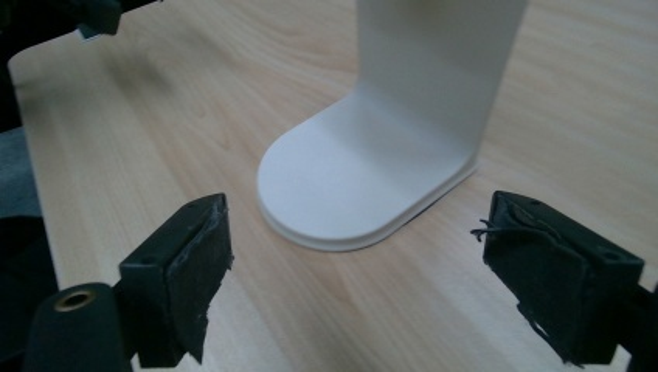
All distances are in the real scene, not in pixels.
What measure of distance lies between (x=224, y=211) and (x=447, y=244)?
0.428 feet

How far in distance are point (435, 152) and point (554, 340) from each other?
0.141 meters

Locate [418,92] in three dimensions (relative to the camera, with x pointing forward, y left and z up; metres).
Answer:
(0.196, -0.052, 0.054)

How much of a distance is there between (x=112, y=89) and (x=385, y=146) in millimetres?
267

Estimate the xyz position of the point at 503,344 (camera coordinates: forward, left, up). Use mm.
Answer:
(147, -77, -70)

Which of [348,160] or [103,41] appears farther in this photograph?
[103,41]

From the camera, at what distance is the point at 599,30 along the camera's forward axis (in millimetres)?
291

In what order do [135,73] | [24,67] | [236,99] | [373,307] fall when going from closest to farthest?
[373,307] → [236,99] → [135,73] → [24,67]

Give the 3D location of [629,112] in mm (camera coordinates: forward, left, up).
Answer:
(227, -204, 50)

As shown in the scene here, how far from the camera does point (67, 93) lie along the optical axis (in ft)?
1.039

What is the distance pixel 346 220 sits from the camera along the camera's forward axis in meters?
0.183

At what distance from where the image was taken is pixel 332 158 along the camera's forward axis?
21.3 centimetres

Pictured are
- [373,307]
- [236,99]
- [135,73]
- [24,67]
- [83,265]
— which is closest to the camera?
[373,307]

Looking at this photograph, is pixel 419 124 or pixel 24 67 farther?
pixel 24 67

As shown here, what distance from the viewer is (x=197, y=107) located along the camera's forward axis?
0.281 meters

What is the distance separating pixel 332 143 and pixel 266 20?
22.4 centimetres

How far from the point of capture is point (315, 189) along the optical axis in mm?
199

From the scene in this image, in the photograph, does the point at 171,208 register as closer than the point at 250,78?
Yes

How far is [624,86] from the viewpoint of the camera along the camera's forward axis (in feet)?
0.802

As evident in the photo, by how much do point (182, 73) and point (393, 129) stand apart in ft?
0.712

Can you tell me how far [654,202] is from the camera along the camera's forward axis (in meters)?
0.184

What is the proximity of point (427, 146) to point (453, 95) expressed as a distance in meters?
0.036

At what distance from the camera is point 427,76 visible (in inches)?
7.27
